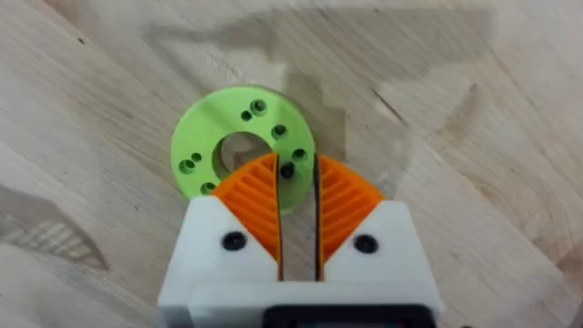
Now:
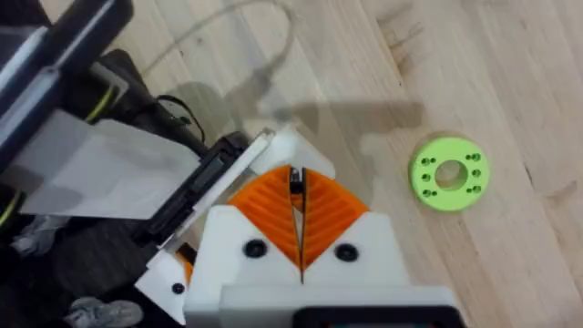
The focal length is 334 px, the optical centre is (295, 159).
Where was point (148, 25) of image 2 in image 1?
out of view
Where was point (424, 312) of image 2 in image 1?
on the gripper
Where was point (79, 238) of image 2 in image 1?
out of view
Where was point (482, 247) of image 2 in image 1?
hidden
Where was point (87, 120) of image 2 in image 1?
moved
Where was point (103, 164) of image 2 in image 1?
out of view
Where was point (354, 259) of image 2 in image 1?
on the gripper
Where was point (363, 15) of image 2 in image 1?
out of view
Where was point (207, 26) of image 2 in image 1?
out of view
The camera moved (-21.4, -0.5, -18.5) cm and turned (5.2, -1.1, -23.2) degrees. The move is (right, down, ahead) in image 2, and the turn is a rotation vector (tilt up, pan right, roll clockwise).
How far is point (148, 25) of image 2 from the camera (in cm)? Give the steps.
Match in image 1: out of view, so can't triangulate
Depth ≈ 41.1 cm
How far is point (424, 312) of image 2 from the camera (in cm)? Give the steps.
Match in image 1: it moves with the camera, so can't triangulate
Depth ≈ 9.6 cm
